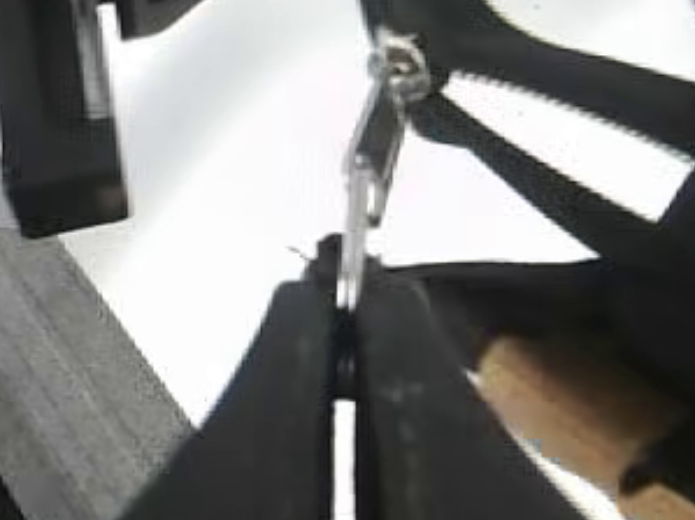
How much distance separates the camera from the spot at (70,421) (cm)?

about 188.2 centimeters

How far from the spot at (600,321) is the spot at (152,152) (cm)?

about 33.4 centimeters

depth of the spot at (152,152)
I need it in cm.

about 48.4 centimeters

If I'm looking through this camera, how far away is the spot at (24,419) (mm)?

about 1937 millimeters

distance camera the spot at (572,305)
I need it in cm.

about 17.9 centimeters

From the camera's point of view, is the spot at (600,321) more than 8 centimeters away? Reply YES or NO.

YES

